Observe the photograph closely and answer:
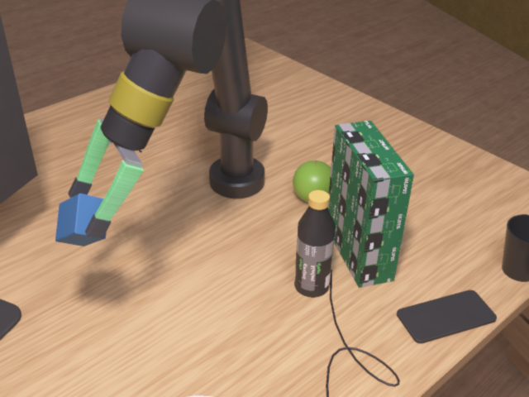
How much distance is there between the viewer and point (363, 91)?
3.603 m

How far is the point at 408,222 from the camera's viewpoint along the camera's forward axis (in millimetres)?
1199

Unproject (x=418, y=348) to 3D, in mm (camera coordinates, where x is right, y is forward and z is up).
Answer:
(227, 961, -221)

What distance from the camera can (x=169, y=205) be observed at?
1.227m

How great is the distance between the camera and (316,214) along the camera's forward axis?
3.143 ft

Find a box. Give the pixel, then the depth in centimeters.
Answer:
[368,202], 96.4 centimeters

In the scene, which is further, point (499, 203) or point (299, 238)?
point (499, 203)

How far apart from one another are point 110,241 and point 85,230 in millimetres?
359

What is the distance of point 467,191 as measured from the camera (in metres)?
1.278

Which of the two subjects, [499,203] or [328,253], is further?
[499,203]

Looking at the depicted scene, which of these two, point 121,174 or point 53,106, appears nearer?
point 121,174

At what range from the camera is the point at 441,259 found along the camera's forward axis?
1.119 metres

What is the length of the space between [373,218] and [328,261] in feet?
0.320

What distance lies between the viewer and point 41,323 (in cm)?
98.8

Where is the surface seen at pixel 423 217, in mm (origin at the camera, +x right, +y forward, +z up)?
(295, 1211, -34)

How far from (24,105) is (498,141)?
241.9cm

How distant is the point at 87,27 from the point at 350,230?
11.928 feet

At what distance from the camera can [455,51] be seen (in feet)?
13.265
